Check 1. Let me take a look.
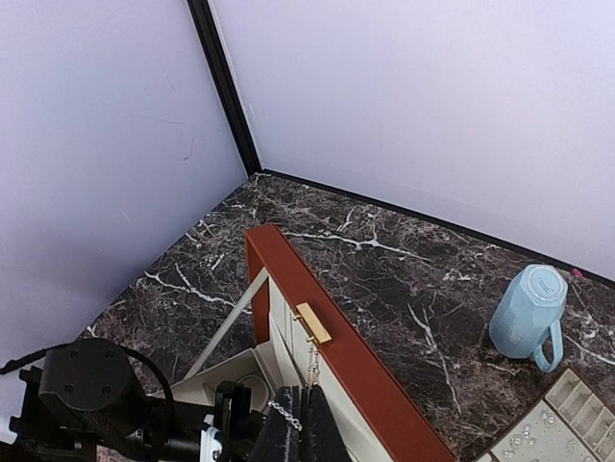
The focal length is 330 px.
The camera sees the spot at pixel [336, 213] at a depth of sixty-one centimetres.
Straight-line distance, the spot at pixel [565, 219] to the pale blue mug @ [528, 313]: twenty-one centimetres.
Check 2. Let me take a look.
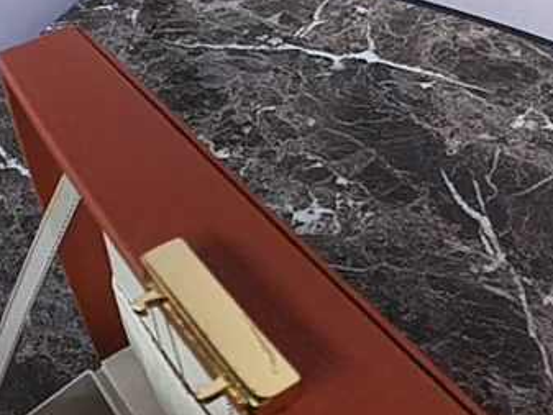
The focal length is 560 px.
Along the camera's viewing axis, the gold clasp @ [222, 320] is nine centimetres out.
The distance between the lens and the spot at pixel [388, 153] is thirty-eight centimetres.
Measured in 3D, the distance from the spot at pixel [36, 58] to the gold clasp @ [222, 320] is eleven centimetres.
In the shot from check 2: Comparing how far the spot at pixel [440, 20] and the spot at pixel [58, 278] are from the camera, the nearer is the spot at pixel [58, 278].
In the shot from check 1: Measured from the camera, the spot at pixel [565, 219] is thirty-nine centimetres away.
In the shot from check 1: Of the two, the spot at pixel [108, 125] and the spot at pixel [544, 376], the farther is the spot at pixel [108, 125].
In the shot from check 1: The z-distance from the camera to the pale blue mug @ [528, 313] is twenty-nine centimetres.
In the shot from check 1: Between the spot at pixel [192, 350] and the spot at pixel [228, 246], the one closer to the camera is the spot at pixel [192, 350].
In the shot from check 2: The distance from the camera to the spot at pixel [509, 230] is thirty-three centimetres.
